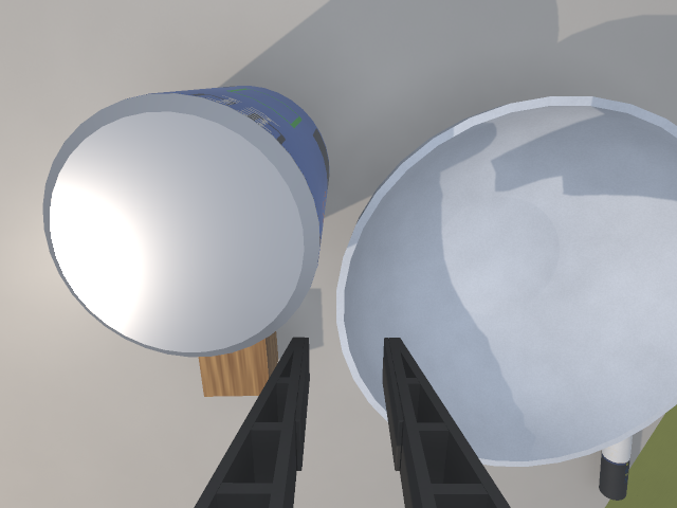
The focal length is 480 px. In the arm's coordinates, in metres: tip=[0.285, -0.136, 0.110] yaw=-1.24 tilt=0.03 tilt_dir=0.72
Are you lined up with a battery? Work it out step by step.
Battery: pixel (615, 470)
Spot straight below the gripper: (345, 296)
Gap right in the image ≈ 0.154 m
Gap up in the image ≈ -0.125 m
Image right, in the arm's axes = (cos(yaw), sin(yaw)) = (cos(-1.24), sin(-1.24)) = (0.325, -0.946)
Image up, in the arm's axes = (-sin(yaw), cos(yaw)) = (0.946, 0.325)
Move = gap right * image right + gap up * image up = 0.154 * (0.325, -0.946) + (-0.125) * (0.946, 0.325) = (-0.068, -0.186) m
Goal = tip + move = (0.285, -0.136) + (-0.068, -0.186) = (0.217, -0.322) m
Distance to move = sqrt((-0.068)^2 + (-0.186)^2) = 0.198 m
Lined up (within 0.02 m)? 0.198 >= 0.02, so no
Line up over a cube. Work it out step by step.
Cube: pixel (239, 369)
Spot straight below the gripper: (345, 296)
Gap right in the image ≈ -0.050 m
Gap up in the image ≈ -0.050 m
Image right, in the arm's axes = (cos(yaw), sin(yaw)) = (cos(-1.24), sin(-1.24)) = (0.325, -0.946)
Image up, in the arm's axes = (-sin(yaw), cos(yaw)) = (0.946, 0.325)
Move = gap right * image right + gap up * image up = -0.050 * (0.325, -0.946) + (-0.050) * (0.946, 0.325) = (-0.064, 0.031) m
Goal = tip + move = (0.285, -0.136) + (-0.064, 0.031) = (0.221, -0.105) m
Distance to move = sqrt((-0.064)^2 + 0.031^2) = 0.071 m
Already lined up (within 0.02 m)? 0.071 >= 0.02, so no
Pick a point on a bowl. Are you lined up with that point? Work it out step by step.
Bowl: pixel (526, 276)
Spot straight below the gripper: (345, 296)
Gap right in the image ≈ 0.091 m
Gap up in the image ≈ -0.011 m (measured parallel to the ground, though from here the point appears above the landing spot)
Image right, in the arm's axes = (cos(yaw), sin(yaw)) = (cos(-1.24), sin(-1.24)) = (0.325, -0.946)
Image up, in the arm's axes = (-sin(yaw), cos(yaw)) = (0.946, 0.325)
Move = gap right * image right + gap up * image up = 0.091 * (0.325, -0.946) + (-0.011) * (0.946, 0.325) = (0.019, -0.090) m
Goal = tip + move = (0.285, -0.136) + (0.019, -0.090) = (0.304, -0.226) m
Distance to move = sqrt(0.019^2 + (-0.090)^2) = 0.092 m
Lined up (within 0.02 m)? 0.092 >= 0.02, so no
